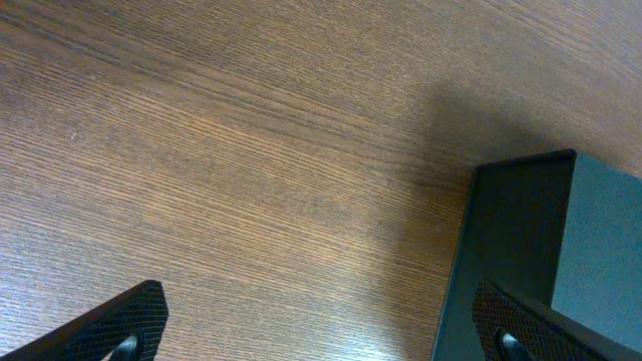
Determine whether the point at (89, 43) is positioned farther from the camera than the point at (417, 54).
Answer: no
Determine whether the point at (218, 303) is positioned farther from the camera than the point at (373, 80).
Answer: no
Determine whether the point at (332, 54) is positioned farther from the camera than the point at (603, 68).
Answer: no
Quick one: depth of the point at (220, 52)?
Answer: 8.7 inches
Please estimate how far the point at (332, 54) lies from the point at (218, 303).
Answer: 7.5 inches
